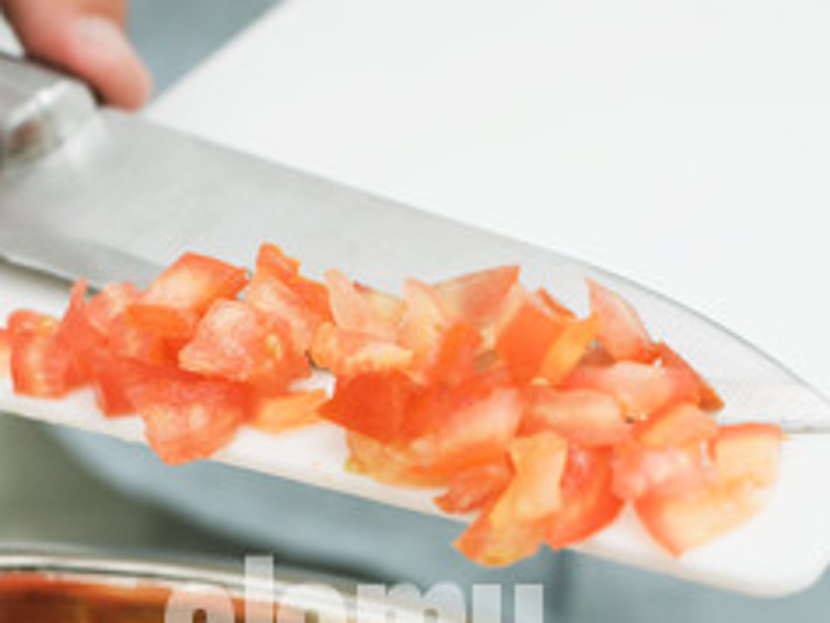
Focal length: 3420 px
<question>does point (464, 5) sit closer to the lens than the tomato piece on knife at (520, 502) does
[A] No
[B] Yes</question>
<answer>A</answer>
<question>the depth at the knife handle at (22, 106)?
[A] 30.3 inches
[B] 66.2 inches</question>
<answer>A</answer>
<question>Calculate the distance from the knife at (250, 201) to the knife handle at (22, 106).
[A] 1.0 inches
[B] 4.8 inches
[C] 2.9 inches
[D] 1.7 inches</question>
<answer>C</answer>
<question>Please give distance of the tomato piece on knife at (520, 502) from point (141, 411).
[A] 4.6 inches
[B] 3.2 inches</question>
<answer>B</answer>
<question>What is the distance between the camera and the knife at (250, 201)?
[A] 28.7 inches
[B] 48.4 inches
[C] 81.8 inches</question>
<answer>A</answer>
